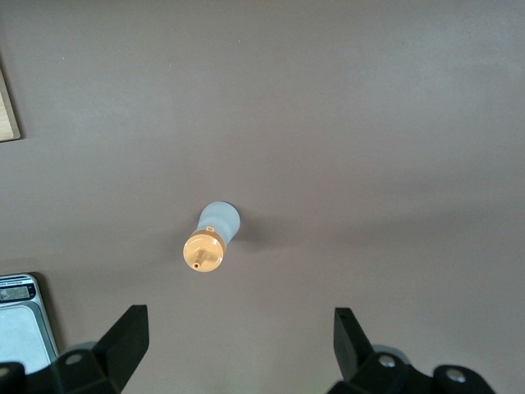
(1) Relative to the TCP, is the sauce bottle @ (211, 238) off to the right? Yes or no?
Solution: no
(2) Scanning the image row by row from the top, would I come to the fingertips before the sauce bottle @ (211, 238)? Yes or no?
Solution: no
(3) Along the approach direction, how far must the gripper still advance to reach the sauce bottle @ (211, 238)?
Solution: about 9.6 in
